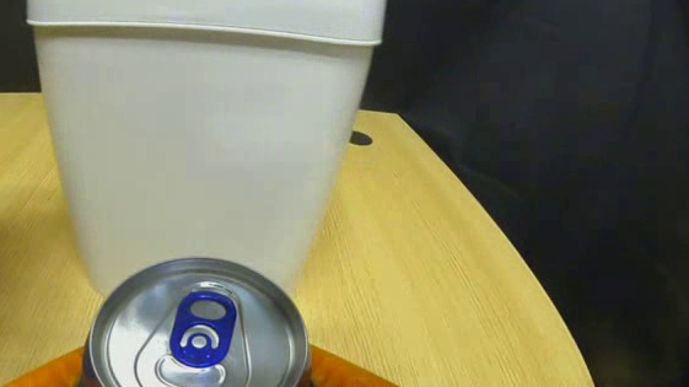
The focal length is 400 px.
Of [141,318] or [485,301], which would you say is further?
[485,301]

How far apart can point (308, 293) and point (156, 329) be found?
10.18 inches

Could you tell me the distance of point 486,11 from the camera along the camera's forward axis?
0.59 m

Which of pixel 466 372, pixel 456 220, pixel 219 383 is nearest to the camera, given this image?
pixel 219 383

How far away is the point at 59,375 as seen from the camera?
0.297 ft

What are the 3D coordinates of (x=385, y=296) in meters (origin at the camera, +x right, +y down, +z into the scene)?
(0.045, 0.110, 0.368)

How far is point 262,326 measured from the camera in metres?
0.10

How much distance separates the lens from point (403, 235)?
1.512ft

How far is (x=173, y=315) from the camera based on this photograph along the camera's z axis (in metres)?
0.10

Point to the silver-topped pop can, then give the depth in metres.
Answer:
[197, 355], 0.088 metres

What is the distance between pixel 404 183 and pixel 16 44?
2.269ft

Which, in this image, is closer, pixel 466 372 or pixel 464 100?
pixel 466 372

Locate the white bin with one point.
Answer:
[204,134]

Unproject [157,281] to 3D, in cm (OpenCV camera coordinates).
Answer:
(-5.1, 2.9, 9.9)

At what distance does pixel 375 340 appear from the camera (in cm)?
31.7

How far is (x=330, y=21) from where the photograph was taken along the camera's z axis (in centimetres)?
16.2

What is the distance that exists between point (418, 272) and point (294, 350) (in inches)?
12.90

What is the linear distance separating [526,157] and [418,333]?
54.5cm

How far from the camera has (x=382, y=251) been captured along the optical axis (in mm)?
427
